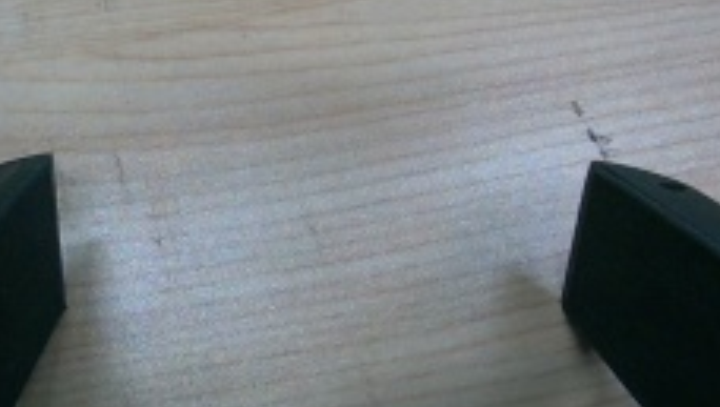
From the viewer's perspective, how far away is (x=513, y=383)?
10.1 centimetres

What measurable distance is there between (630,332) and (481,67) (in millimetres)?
56

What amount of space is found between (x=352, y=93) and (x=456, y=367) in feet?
0.16

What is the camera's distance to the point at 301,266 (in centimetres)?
10.3

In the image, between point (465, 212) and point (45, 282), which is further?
point (465, 212)

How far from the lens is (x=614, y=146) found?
12.1 centimetres

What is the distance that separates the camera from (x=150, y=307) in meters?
0.10

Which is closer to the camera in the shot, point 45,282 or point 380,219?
point 45,282

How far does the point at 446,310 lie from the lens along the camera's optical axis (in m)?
0.10

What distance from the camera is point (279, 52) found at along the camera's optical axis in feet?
0.39

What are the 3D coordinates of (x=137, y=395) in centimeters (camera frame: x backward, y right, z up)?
(-9.2, -3.1, -2.7)

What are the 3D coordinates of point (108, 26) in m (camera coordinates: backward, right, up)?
(-0.118, -0.045, 0.032)

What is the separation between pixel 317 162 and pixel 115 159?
3.3 centimetres

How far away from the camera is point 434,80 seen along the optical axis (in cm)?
12.2

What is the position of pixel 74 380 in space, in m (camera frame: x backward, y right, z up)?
(-0.091, -0.040, -0.025)

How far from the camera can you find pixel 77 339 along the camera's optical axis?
0.307 ft

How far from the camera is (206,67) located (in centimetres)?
11.7

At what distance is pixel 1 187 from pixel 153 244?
0.094ft

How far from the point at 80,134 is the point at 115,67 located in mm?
14

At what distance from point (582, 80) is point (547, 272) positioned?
1.49 inches
